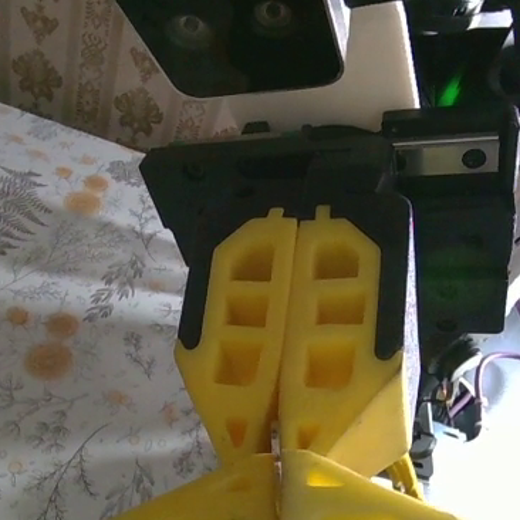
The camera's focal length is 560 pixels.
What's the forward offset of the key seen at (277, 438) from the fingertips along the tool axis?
1.7 cm
